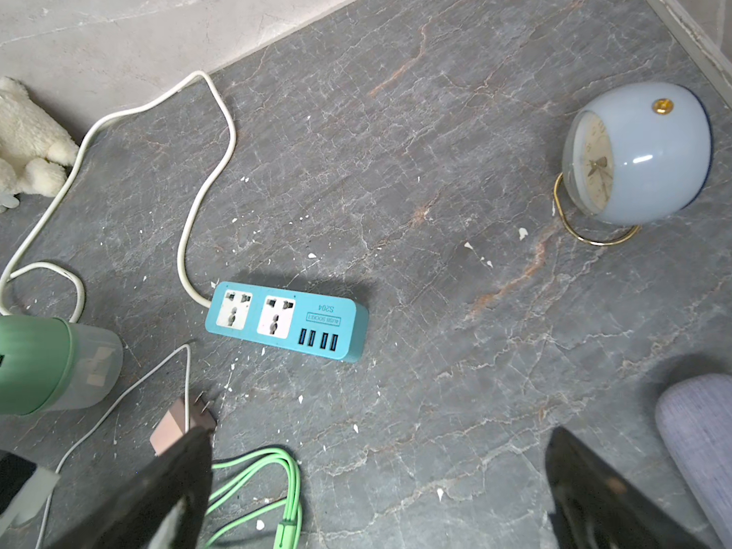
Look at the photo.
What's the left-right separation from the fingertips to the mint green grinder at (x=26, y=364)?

32.2 cm to the left, approximately.

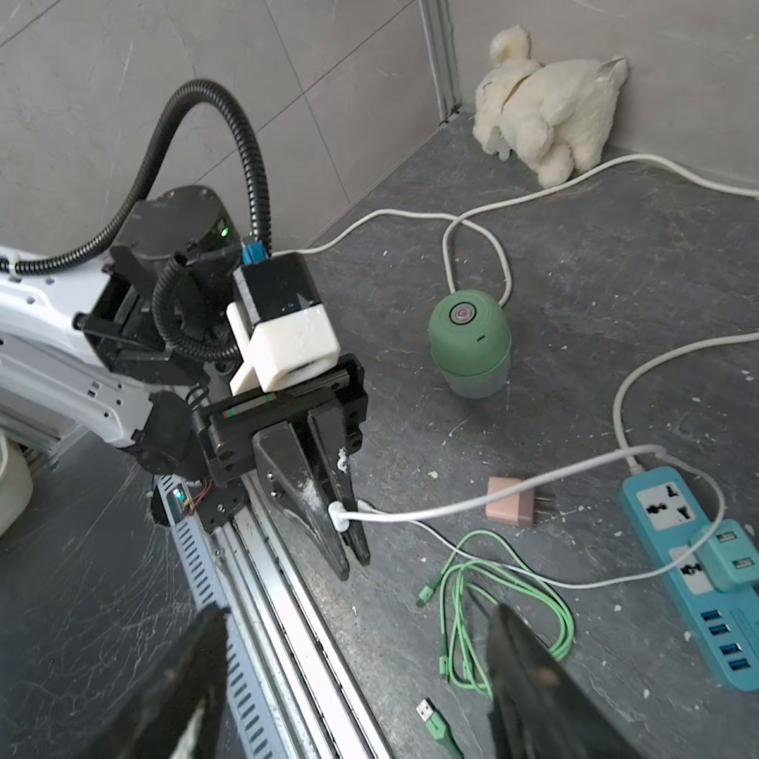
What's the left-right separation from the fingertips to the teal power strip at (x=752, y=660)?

28.7 cm to the right, approximately.

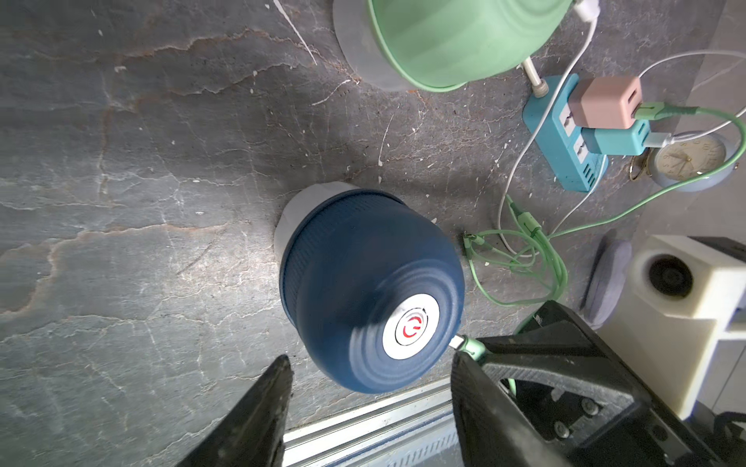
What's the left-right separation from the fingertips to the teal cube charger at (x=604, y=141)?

25.0 cm to the right, approximately.

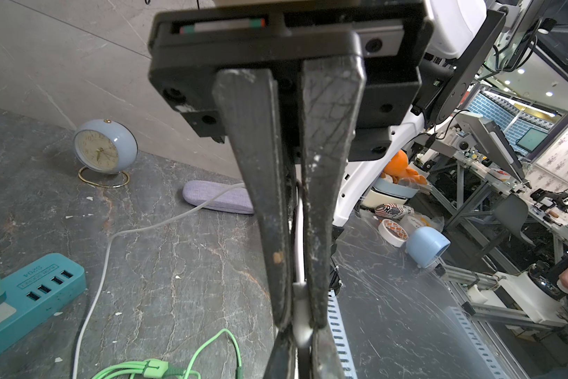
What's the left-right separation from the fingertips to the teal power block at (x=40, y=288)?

29.1 cm to the left, approximately.

